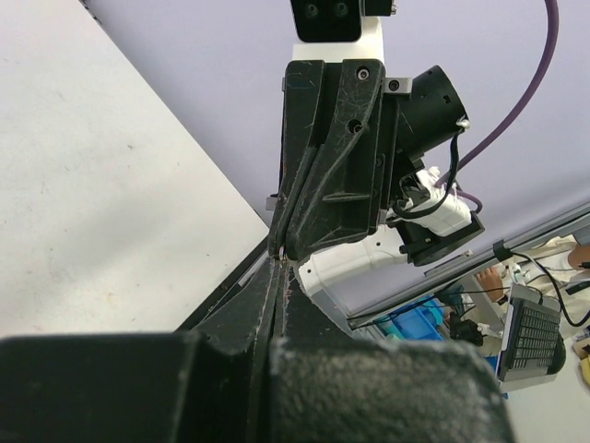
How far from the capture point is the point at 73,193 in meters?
0.563

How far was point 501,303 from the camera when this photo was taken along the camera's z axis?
805 mm

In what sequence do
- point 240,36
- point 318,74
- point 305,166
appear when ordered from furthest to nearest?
point 240,36
point 318,74
point 305,166

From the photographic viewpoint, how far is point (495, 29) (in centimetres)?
60.1

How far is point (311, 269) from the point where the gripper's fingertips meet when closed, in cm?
44.5

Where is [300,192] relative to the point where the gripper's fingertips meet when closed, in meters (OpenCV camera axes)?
(0.009, -0.032, 0.020)

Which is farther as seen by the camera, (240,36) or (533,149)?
(240,36)

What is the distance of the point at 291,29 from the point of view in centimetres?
74.1

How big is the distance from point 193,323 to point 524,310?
56.0 cm

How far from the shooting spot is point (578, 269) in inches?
24.60

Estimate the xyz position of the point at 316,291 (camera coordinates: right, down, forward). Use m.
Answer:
(0.039, 0.108, 0.602)

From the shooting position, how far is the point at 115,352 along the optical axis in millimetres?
34

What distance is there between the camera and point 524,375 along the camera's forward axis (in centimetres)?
67.4

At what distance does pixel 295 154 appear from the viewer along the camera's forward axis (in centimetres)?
18.4

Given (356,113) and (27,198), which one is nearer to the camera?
(356,113)

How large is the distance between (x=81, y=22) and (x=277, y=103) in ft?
1.491

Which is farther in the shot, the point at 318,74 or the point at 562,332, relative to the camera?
the point at 562,332

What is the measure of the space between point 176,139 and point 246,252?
0.293m

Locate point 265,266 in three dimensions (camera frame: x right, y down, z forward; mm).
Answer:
(-10, 15, 136)

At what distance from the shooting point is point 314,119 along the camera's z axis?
0.637ft

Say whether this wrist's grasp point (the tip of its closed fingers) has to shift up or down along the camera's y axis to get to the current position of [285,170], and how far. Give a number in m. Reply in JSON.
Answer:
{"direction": "up", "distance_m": 0.044}

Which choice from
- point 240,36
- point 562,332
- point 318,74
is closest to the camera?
point 318,74

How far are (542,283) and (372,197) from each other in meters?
0.682

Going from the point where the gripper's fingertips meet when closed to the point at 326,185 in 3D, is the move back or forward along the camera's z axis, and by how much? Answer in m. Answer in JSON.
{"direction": "forward", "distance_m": 0.025}

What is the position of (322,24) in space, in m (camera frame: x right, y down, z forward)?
(0.018, -0.122, 0.218)

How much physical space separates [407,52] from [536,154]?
29.9 centimetres

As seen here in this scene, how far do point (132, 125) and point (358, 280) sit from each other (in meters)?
0.618
